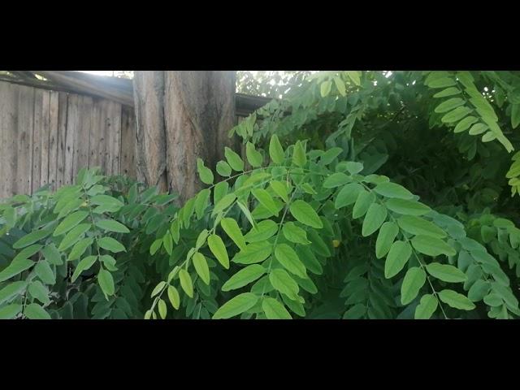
**How far would I have to move to get from the young light green leaf located at (236,305) to the green leaf located at (420,227) in a straight line in millimetres? Leave out the unit.**
180

**Give me the direct distance from the spot at (10,296) to the spot at (361,250). Use millimetres. Leave out the unit.**
361

**From this vantage point, how far off is the green leaf located at (420,227) in millimetres? Leave out the unit.**
627

**Please tell me the depth of the young light green leaf located at (236,305) as seen from the camera. Use millimetres. Leave out the unit.**
617

**Give the 3D distance separating the spot at (509,83) and the spot at (336,309). Use millimetres. Leave out the unit.**
333

**How far into the scene is the spot at (509,83), counting from the camera in millimetres? Leave out the unit.**
803

